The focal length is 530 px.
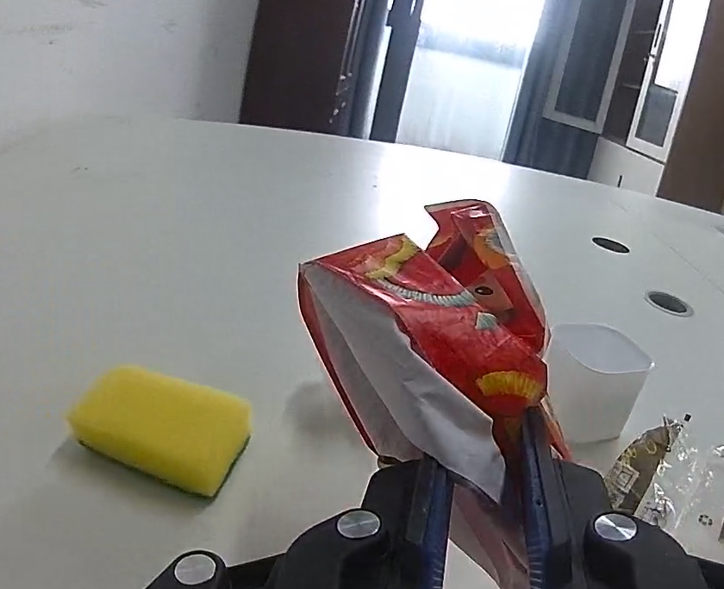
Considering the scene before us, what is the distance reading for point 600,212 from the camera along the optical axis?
0.919m

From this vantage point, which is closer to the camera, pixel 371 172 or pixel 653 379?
pixel 653 379

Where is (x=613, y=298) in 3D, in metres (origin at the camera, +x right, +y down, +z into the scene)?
(0.283, 0.005, 0.552)

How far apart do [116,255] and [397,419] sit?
466 millimetres

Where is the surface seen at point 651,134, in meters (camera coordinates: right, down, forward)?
(1.457, -0.851, 2.351)

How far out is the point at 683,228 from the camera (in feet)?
3.095

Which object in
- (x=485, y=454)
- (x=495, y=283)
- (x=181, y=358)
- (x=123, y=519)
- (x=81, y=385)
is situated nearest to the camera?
(x=485, y=454)

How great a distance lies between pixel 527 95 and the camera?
124.85 inches

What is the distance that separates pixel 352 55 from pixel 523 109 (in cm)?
124.6

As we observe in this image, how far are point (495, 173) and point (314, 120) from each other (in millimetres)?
1613

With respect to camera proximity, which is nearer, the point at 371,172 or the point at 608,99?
the point at 371,172

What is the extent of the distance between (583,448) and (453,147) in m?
3.478

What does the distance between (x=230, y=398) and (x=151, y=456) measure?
0.057 meters

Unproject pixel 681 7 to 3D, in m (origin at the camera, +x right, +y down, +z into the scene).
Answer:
(1.589, -1.558, 2.118)

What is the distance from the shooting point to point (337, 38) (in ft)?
7.457

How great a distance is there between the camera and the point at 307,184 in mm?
779

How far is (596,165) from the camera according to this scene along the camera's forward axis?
116.80 inches

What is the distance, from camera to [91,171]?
72.4 cm

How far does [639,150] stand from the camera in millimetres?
2427

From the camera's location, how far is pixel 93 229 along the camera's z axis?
1.761 ft

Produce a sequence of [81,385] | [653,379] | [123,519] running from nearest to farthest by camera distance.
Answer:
[123,519], [81,385], [653,379]

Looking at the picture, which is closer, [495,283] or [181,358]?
[495,283]

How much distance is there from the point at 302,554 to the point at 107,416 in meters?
0.234
